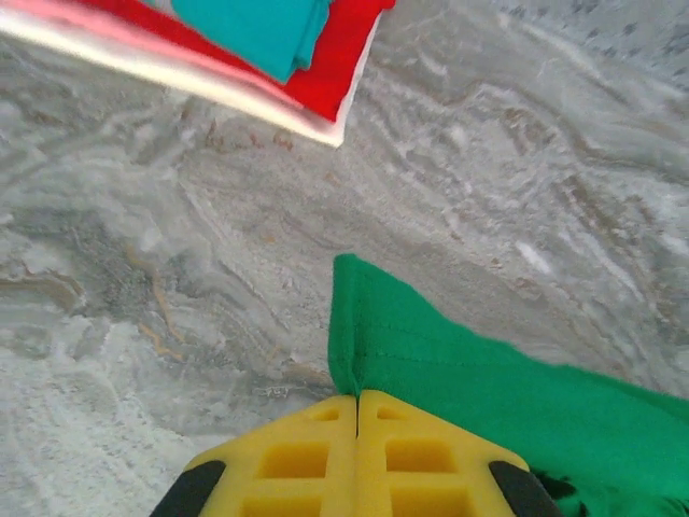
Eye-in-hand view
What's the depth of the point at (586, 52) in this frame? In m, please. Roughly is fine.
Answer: 0.42
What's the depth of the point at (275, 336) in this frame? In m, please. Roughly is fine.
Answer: 0.24
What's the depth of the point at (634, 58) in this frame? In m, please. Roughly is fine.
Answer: 0.44
